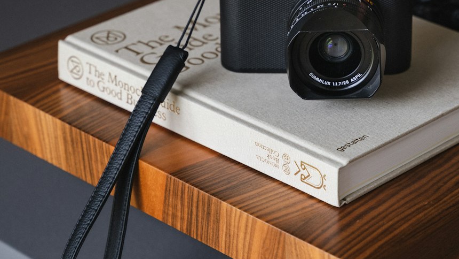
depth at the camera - 101 centimeters
